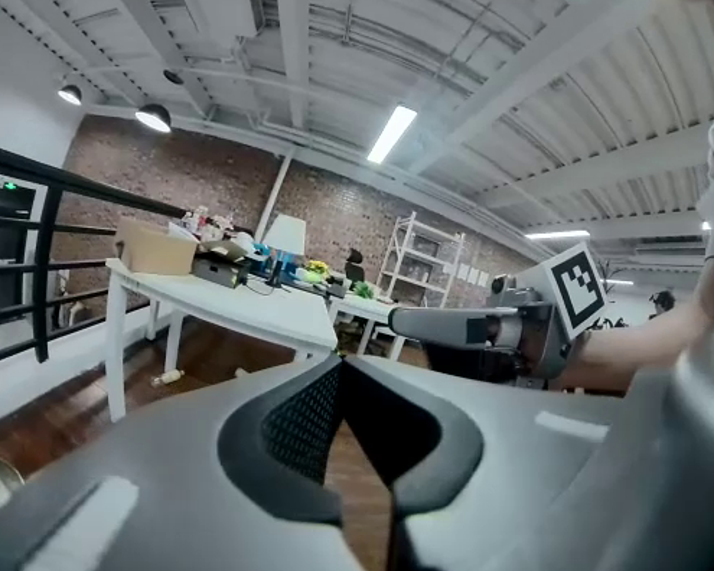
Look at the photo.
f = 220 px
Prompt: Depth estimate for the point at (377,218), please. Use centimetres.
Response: 365.3

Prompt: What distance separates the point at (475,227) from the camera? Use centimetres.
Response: 406.9

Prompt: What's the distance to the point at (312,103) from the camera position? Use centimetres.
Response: 241.5

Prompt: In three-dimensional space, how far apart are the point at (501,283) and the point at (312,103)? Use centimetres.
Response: 348.4

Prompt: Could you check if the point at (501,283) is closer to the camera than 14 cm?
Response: nope

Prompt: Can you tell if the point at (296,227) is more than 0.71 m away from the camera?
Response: yep

